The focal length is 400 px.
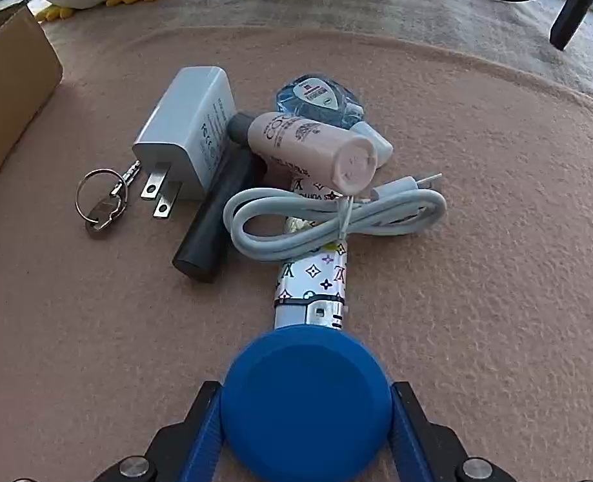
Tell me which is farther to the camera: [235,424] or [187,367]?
[187,367]

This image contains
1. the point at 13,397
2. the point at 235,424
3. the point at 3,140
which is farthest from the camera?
the point at 3,140

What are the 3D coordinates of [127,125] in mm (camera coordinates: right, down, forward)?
(-87, -62, 189)

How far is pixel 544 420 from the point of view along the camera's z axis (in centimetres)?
10.9

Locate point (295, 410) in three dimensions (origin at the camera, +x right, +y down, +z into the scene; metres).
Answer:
(0.000, 0.045, 0.101)

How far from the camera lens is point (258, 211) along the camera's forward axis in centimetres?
12.9

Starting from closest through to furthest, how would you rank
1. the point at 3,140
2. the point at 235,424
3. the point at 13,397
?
the point at 235,424
the point at 13,397
the point at 3,140

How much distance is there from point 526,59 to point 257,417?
0.829 ft

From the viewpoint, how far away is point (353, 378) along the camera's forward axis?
0.336 feet

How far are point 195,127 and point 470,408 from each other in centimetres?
13.6

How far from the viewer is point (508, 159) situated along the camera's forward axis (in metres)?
0.163

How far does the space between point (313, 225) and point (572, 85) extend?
0.205 meters

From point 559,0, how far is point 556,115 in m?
0.202

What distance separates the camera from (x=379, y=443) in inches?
3.90

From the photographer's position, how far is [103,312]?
0.140 meters

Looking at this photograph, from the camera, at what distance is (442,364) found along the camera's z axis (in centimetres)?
12.3

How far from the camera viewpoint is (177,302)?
14.0cm

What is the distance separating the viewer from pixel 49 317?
0.462 ft

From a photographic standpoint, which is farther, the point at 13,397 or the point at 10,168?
the point at 10,168

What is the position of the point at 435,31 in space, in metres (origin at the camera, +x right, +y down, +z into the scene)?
(0.086, -0.136, 0.218)

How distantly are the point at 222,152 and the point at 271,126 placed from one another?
32 mm

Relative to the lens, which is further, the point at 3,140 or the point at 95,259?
the point at 3,140

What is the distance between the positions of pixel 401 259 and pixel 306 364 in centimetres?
5.8
